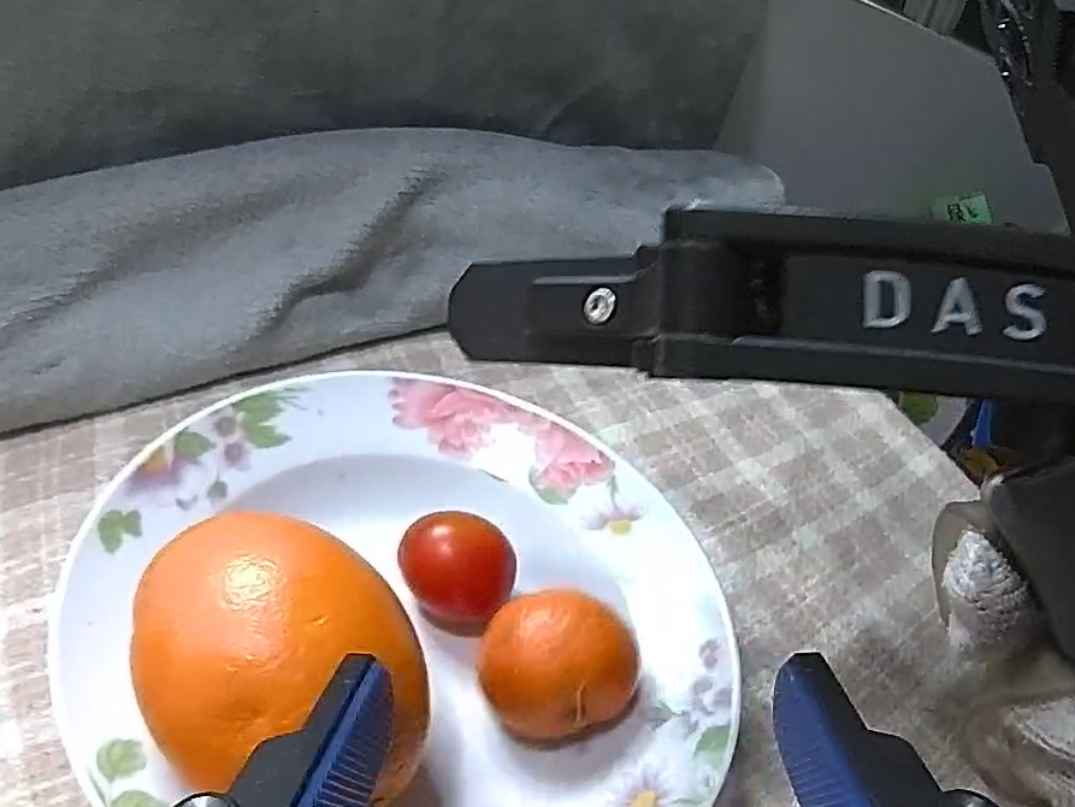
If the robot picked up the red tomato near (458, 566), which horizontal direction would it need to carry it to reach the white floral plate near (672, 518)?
right

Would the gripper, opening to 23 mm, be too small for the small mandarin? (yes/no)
Yes.

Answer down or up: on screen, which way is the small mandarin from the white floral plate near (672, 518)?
down

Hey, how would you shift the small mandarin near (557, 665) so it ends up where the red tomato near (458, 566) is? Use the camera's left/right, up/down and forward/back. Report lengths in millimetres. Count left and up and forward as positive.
+26, +20, +21

